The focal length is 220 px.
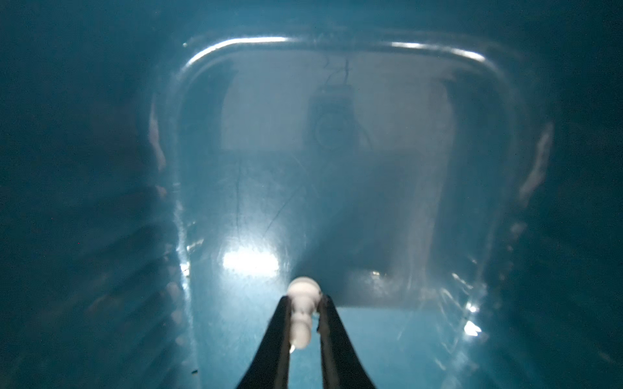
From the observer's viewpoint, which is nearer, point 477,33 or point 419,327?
point 477,33

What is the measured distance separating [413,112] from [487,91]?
2.2cm

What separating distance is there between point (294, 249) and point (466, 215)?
0.223 ft

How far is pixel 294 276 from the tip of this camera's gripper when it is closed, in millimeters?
13

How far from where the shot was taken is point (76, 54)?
5.6cm

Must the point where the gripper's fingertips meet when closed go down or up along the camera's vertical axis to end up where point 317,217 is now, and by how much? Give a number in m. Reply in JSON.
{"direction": "up", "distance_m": 0.038}

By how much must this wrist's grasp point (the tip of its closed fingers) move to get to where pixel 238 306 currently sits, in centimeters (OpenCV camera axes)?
(-3.0, 0.5, 1.1)

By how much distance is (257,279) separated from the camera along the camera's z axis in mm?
100

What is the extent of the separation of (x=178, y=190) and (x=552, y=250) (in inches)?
5.34

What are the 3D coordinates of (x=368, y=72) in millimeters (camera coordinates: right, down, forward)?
(22, -35, 72)

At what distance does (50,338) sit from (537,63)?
158 millimetres

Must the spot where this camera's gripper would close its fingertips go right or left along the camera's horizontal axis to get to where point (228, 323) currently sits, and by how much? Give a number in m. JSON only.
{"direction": "left", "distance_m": 0.036}

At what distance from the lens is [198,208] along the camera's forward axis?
0.307 ft

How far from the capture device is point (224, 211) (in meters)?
0.09

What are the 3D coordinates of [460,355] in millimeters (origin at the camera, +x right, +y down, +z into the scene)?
(70, 72, 97)

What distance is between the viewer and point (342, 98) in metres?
0.08

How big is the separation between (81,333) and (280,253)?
0.07m

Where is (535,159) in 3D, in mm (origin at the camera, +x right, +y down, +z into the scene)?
(76, -7, 71)

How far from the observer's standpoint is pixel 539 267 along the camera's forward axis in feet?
0.24

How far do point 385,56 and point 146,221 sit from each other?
0.11m

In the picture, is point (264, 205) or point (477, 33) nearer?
point (477, 33)

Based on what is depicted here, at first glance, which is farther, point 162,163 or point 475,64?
point 162,163

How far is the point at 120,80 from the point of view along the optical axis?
0.07 m

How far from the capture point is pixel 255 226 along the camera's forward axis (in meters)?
0.09

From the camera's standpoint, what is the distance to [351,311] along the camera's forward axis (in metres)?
0.10
